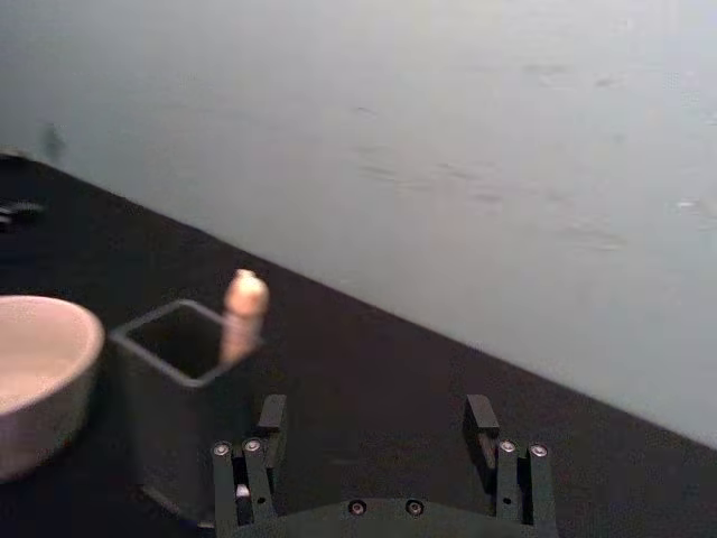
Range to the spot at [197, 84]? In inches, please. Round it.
22
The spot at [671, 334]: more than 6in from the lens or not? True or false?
true
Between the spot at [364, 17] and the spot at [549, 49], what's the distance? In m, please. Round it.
0.18
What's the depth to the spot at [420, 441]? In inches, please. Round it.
14
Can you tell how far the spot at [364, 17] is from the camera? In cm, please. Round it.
43
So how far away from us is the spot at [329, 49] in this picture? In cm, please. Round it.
46
